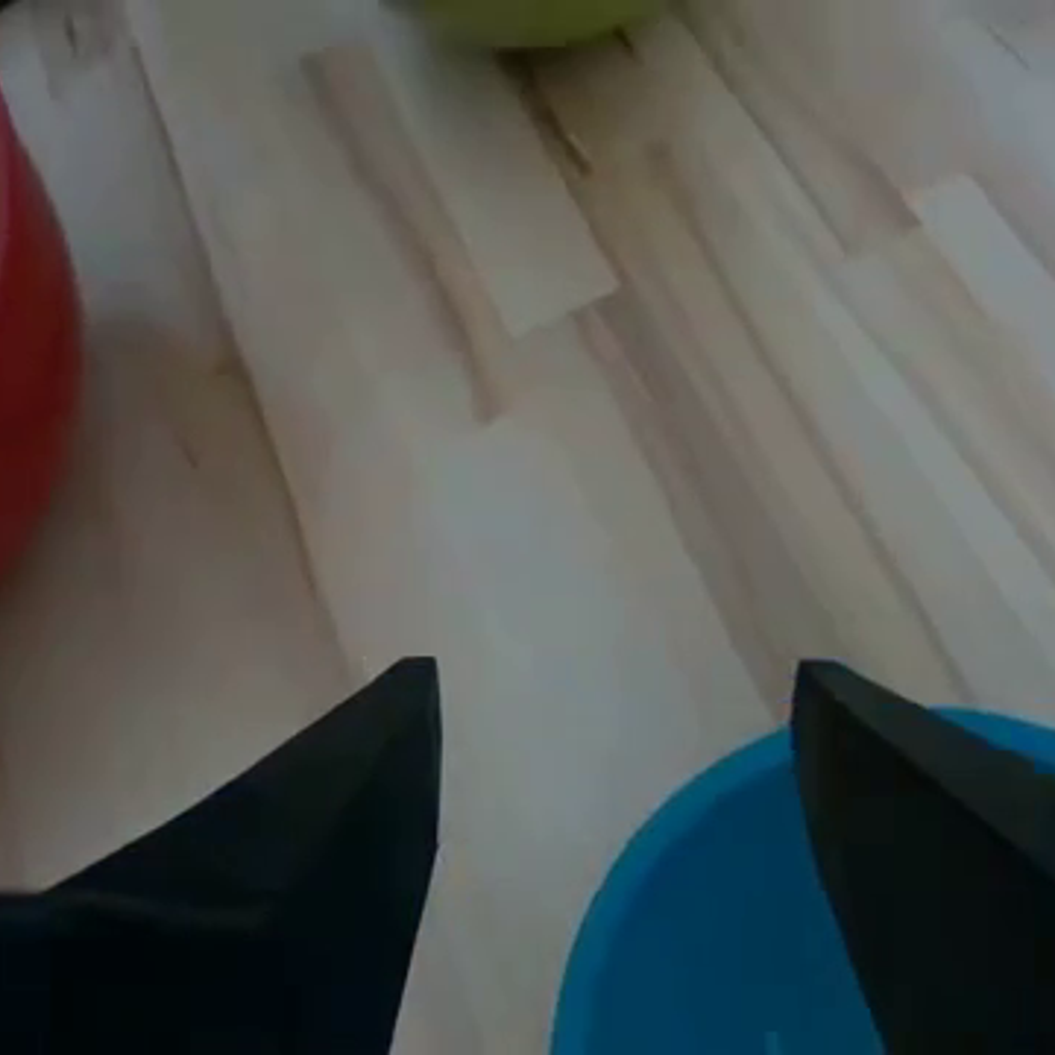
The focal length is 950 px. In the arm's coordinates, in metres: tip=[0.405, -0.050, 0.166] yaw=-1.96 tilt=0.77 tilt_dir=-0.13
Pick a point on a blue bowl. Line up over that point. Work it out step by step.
Blue bowl: pixel (710, 971)
Spot straight below the gripper: (695, 798)
Error right in the picture ≈ -0.002 m
Error up in the picture ≈ -0.038 m
Picture right, in the arm's axes = (cos(yaw), sin(yaw)) = (cos(-1.96), sin(-1.96)) = (-0.379, -0.925)
Picture up, in the arm's axes = (-sin(yaw), cos(yaw)) = (0.925, -0.379)
Move = error right * picture right + error up * picture up = -0.002 * (-0.379, -0.925) + (-0.038) * (0.925, -0.379) = (-0.034, 0.016) m
Goal = tip + move = (0.405, -0.050) + (-0.034, 0.016) = (0.371, -0.034) m
Distance to move = sqrt((-0.034)^2 + 0.016^2) = 0.038 m
Lined up before moving (within 0.02 m)? 0.038 >= 0.02, so no
